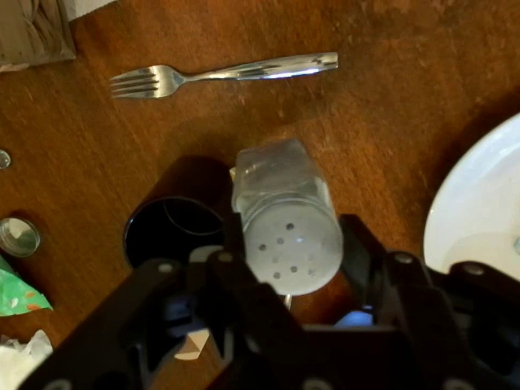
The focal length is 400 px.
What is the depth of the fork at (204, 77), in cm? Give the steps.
True size ≈ 17.9 cm
Edge pixels: (111, 85), (337, 68)
Size in the image = √((337 − 111)² + (85 − 68)²) = 227 px
Distance = focal length × true size ÷ size in the image = 400 × 17.9 ÷ 227 = 31.5 cm
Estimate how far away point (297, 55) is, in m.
0.307
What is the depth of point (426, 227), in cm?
31.6
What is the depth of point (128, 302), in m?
0.102
